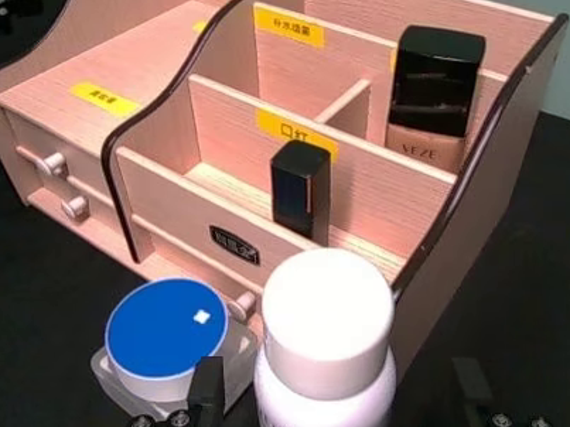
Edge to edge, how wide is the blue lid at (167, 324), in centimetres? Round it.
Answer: ~5 centimetres.
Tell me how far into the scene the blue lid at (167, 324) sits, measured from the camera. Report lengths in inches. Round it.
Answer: ~10 inches.
